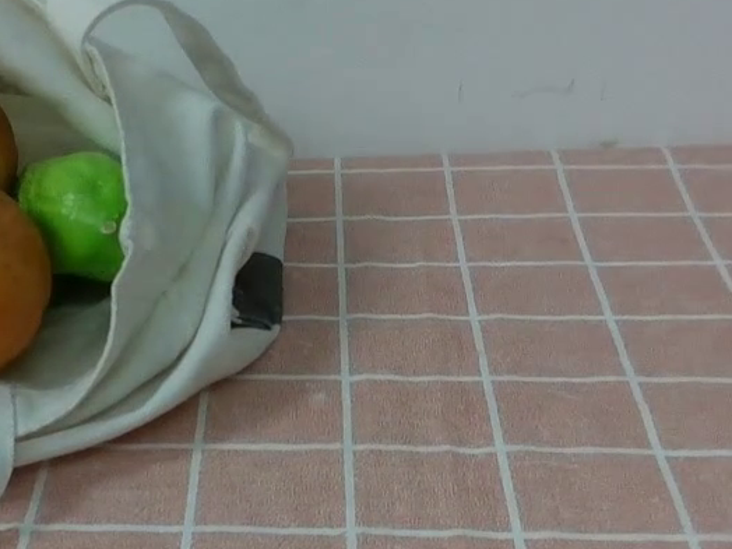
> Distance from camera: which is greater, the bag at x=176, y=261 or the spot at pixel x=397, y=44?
The farther one is the spot at pixel x=397, y=44.
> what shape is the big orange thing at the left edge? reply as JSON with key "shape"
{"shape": "round"}
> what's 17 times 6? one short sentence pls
17 times 6 is 102.
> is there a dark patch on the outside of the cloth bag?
Yes, near its right edge
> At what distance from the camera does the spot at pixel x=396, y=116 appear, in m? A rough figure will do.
Roughly 0.57m from the viewpoint.
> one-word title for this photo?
Fruit
